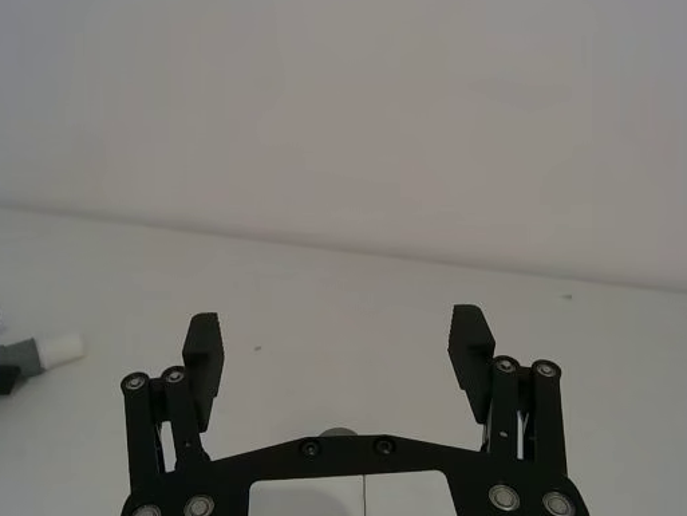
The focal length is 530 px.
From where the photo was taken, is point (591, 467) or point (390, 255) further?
point (390, 255)

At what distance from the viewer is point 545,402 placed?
5.54 inches

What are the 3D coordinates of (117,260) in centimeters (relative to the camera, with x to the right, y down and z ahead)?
(-19.9, 0.2, 45.2)

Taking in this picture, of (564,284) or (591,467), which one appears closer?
(591,467)

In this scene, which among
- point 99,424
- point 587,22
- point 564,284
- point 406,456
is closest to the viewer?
point 406,456

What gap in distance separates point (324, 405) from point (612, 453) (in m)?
0.176

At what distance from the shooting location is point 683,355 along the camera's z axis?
1.313 feet

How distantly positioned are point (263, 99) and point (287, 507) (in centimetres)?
38.3

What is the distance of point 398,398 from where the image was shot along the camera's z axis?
0.343m

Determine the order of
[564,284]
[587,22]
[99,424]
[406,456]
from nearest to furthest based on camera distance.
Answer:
[406,456] → [99,424] → [587,22] → [564,284]

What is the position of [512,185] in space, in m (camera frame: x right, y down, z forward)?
(0.139, -0.060, 0.444)

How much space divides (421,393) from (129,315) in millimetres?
224

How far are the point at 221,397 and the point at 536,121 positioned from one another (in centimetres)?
31.0

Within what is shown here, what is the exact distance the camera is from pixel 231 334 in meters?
0.383

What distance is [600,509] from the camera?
287mm

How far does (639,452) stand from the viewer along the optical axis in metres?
0.321

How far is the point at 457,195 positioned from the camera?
0.456 metres

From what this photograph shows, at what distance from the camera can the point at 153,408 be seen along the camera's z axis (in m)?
0.139

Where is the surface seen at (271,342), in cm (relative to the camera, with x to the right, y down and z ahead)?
(-5.3, 6.1, 37.9)

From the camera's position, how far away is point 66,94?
18.15 inches

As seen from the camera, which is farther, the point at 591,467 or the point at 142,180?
the point at 142,180

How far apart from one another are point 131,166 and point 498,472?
461mm

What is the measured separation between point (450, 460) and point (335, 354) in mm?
262
